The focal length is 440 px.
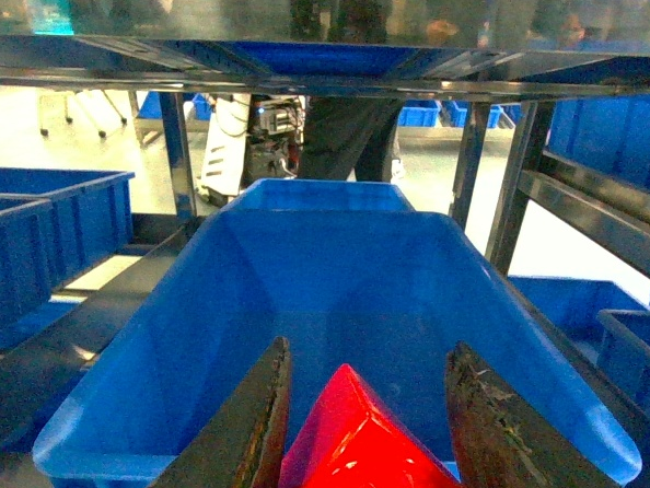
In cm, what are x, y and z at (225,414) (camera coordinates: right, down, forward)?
(-1.7, 2.9, 7.2)

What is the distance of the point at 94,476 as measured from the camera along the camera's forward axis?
0.702 ft

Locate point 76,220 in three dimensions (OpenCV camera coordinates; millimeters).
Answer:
(-478, -45, 840)

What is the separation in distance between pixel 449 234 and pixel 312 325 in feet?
0.76

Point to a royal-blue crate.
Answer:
[326,271]

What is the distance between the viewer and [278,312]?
664 millimetres

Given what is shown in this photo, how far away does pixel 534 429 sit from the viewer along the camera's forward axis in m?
0.07

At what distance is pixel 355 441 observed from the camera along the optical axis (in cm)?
7.6

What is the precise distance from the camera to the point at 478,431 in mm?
78

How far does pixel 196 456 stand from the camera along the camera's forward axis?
64 millimetres

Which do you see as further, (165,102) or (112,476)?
(165,102)

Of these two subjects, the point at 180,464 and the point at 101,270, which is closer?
the point at 180,464

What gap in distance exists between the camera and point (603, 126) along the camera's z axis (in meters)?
0.81

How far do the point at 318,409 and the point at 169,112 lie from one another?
3.177 ft

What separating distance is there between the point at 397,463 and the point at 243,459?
2.6 cm

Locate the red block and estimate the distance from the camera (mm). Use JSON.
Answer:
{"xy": [370, 452], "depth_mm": 74}

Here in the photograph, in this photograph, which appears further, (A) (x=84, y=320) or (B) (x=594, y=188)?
(B) (x=594, y=188)

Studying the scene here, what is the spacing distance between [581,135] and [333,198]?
0.53 metres

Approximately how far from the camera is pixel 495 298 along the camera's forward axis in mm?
416
